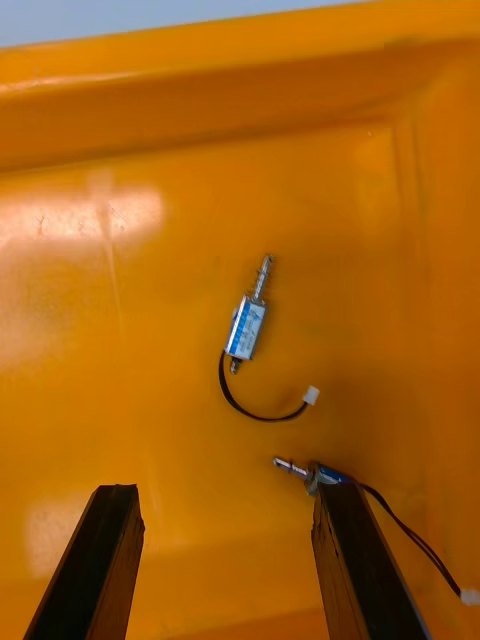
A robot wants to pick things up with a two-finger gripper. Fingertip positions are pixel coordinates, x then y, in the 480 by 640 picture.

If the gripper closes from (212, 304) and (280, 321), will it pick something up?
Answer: Yes

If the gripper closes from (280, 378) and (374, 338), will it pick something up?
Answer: No

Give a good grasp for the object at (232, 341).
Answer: [[209, 315], [277, 332]]

